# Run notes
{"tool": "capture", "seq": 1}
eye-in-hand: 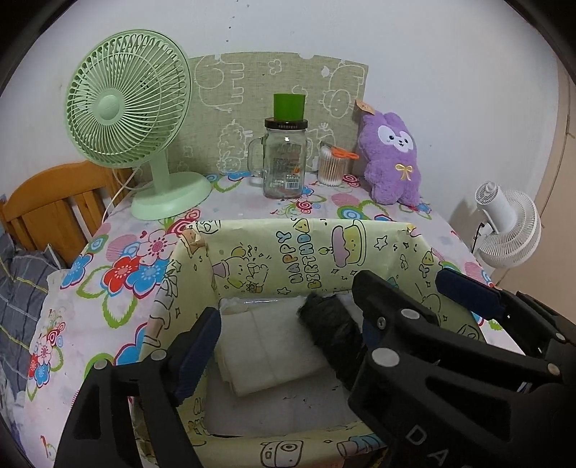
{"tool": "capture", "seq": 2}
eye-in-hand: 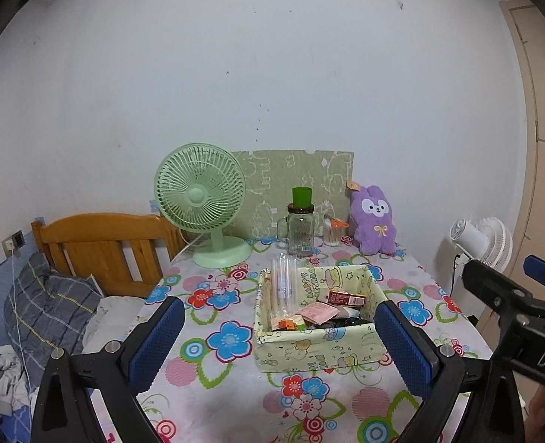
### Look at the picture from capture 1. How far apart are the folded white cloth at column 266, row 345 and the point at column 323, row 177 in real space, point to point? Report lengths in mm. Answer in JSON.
{"result_mm": 381}

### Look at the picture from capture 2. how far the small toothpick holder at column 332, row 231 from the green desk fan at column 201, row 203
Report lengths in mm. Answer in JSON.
{"result_mm": 389}

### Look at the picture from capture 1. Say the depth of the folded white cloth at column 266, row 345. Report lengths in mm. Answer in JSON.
{"result_mm": 157}

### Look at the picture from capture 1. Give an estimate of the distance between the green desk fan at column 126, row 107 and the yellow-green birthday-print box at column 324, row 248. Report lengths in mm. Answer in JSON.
{"result_mm": 293}

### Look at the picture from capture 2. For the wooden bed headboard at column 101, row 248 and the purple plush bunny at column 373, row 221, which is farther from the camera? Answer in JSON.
{"result": "wooden bed headboard"}

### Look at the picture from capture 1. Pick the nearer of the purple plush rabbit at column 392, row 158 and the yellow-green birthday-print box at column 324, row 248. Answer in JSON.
{"result": "yellow-green birthday-print box"}

